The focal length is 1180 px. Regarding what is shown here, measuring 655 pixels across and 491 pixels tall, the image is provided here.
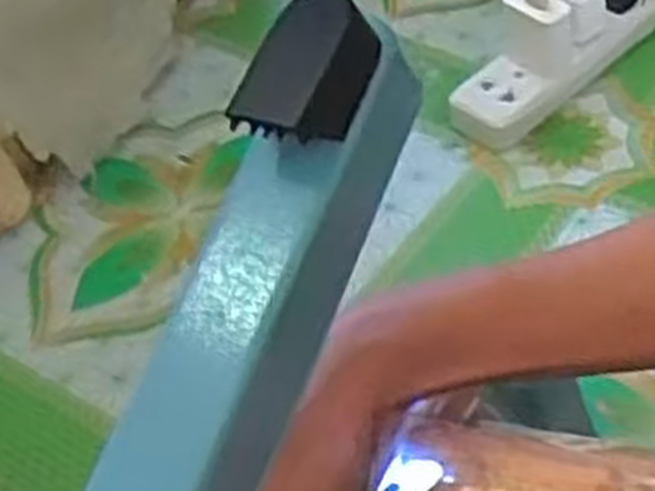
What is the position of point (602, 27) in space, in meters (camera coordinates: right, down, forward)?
(0.153, -0.122, 0.645)

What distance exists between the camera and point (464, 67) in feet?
2.27

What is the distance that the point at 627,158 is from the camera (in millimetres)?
616

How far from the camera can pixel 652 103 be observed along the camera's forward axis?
63.6 cm

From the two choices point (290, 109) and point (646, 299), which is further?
point (646, 299)

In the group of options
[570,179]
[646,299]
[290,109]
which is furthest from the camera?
[570,179]

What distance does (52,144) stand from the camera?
617 millimetres

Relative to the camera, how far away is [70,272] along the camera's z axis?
622mm

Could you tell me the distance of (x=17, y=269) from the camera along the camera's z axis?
0.63m

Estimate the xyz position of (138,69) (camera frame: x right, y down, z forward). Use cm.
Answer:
(-10.4, -9.8, 67.9)

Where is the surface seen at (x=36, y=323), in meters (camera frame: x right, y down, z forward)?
(-0.138, 0.037, 0.602)

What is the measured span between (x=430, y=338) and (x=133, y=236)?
313 millimetres

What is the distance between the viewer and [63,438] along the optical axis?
0.56 m

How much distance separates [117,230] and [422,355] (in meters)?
0.32

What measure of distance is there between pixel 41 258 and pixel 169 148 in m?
0.10

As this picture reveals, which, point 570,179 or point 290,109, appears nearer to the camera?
point 290,109

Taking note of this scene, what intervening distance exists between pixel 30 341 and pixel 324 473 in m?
0.28

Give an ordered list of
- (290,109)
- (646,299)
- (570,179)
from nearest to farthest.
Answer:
(290,109) < (646,299) < (570,179)

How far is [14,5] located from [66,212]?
0.12 m

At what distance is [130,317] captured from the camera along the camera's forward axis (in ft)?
1.95

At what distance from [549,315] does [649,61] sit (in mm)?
356

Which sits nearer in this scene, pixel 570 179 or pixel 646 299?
pixel 646 299

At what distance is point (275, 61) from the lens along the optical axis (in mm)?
305
